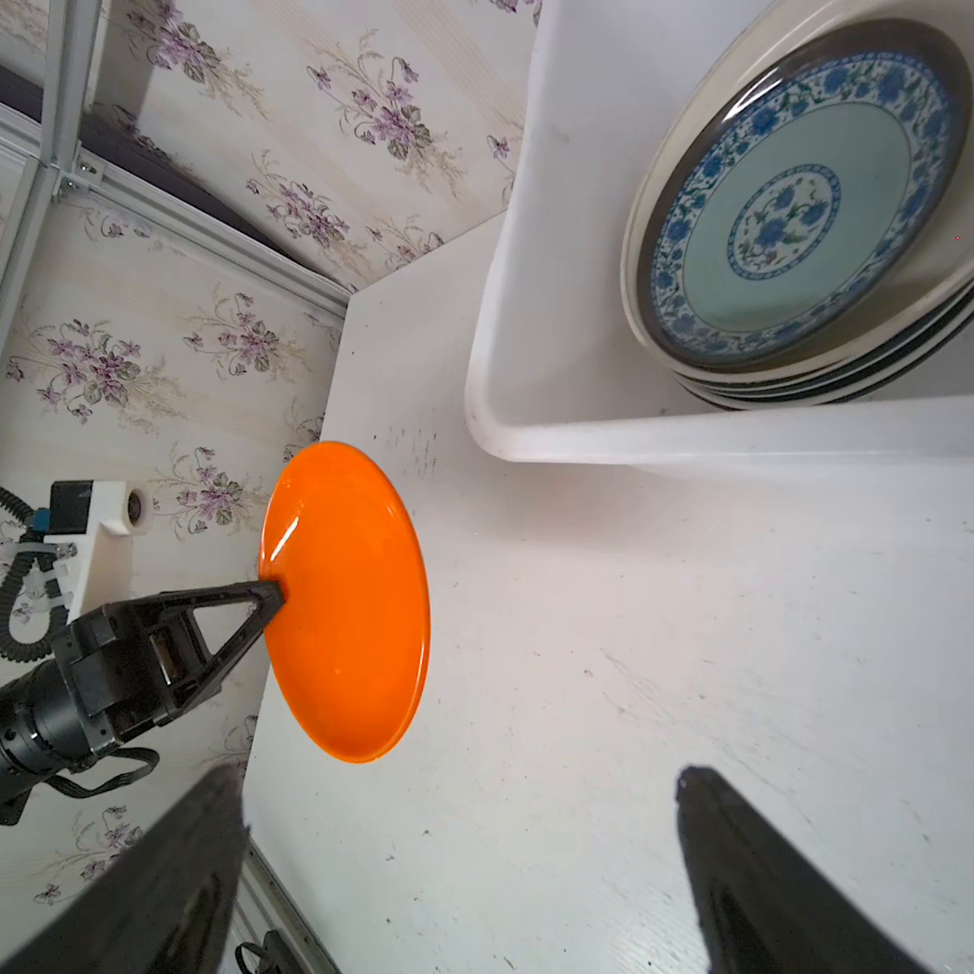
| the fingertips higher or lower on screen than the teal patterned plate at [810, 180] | Lower. |
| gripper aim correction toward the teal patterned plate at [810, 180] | Right by 18cm / up by 9cm. |
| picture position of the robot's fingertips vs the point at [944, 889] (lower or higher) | Higher. |
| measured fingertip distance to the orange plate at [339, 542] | 20cm. |
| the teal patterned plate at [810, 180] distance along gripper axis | 23cm. |
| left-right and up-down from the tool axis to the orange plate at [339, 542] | Left by 6cm / down by 7cm. |
